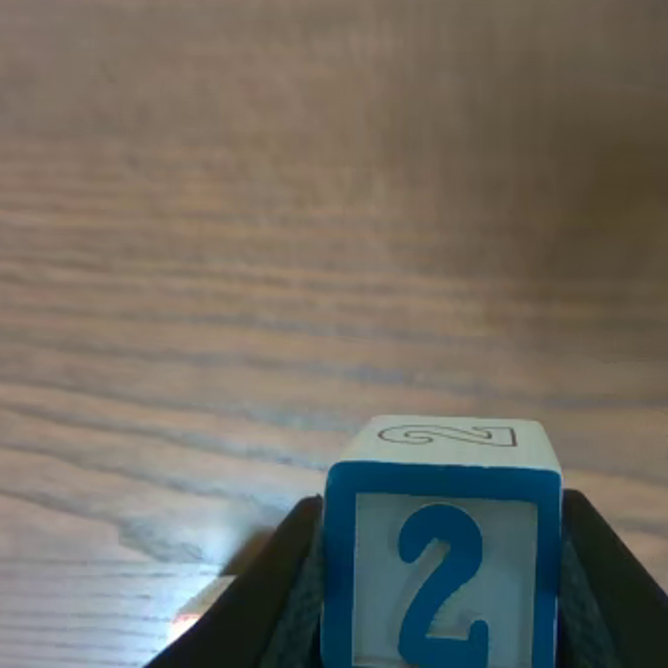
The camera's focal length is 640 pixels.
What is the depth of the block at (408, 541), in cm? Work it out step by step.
Actual size: about 2.9 cm
Edges: (325, 541), (558, 541)
Size in pixels = 558 - 325 = 233 px
Depth = focal length * actual size / size in pixels = 640 * 2.9 / 233 = 8.0 cm
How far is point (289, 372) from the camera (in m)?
0.20
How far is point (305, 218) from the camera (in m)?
0.20
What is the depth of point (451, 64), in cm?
20.2
